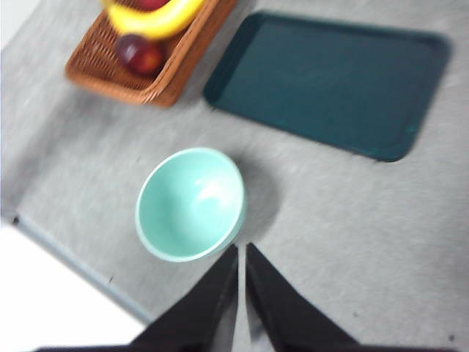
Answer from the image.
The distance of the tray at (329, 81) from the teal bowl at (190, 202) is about 21.7 centimeters.
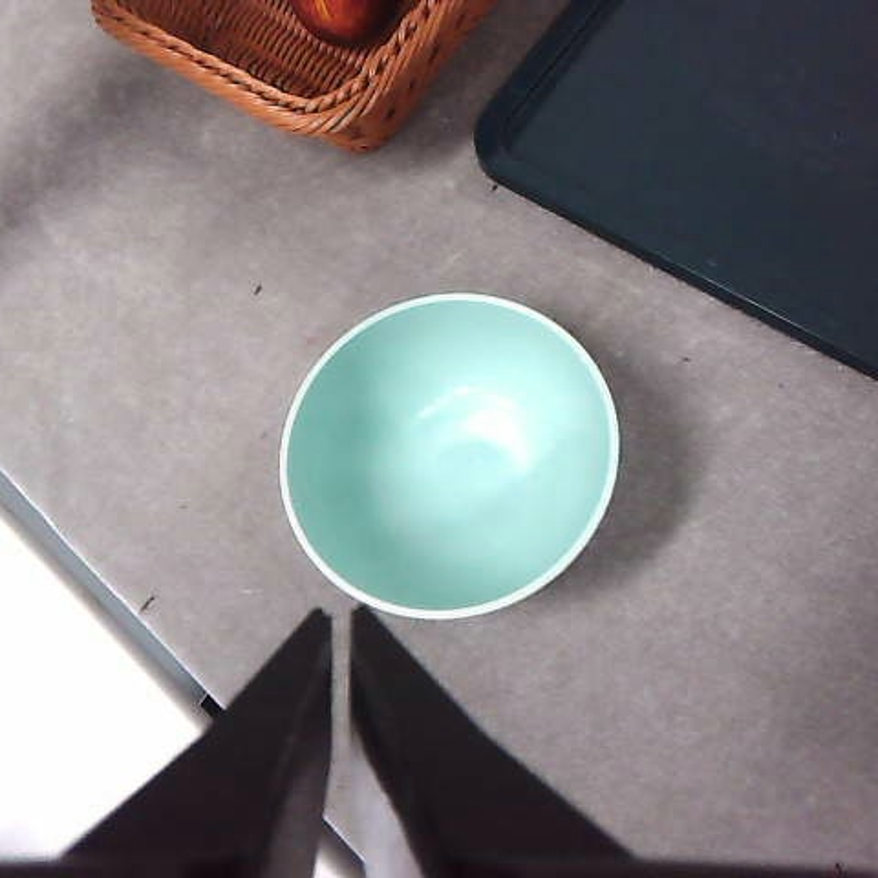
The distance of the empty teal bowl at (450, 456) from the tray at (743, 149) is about 17.4 centimeters.
